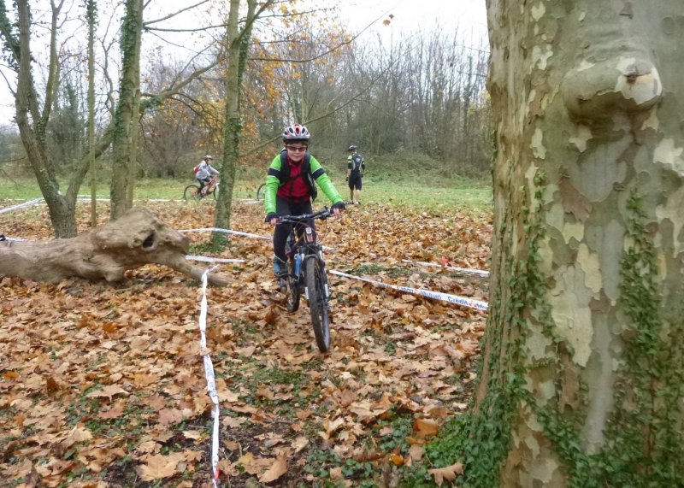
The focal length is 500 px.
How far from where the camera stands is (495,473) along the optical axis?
2176 mm

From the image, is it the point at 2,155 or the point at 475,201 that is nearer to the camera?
the point at 475,201

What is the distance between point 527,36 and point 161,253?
6.32 metres

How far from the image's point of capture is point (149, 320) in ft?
19.3

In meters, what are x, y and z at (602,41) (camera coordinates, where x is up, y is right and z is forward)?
(0.66, 0.85, 1.64)

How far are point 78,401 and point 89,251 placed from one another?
372cm

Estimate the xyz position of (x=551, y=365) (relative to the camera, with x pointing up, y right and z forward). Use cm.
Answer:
(-46, 80, 190)

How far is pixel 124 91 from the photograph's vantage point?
10.7 metres

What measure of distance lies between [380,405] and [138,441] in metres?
1.67

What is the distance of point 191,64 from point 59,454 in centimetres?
1844

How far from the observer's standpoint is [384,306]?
5.83 meters

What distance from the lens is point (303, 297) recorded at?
5.93 metres

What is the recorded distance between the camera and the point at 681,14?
161 cm

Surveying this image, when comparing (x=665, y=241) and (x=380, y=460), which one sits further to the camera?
(x=380, y=460)

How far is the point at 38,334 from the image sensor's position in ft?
18.1

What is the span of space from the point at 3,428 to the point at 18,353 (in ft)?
5.18

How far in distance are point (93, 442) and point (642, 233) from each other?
3491 millimetres

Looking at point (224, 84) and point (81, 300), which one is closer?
point (81, 300)

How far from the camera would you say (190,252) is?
9328 mm

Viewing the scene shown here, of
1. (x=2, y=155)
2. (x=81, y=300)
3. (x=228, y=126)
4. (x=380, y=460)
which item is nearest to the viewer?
(x=380, y=460)

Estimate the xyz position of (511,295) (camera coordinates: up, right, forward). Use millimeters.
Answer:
(-209, 691, 2035)

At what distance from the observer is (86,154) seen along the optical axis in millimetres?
12953

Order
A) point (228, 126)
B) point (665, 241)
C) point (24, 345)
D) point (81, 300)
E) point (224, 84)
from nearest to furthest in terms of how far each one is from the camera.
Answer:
point (665, 241) < point (24, 345) < point (81, 300) < point (228, 126) < point (224, 84)
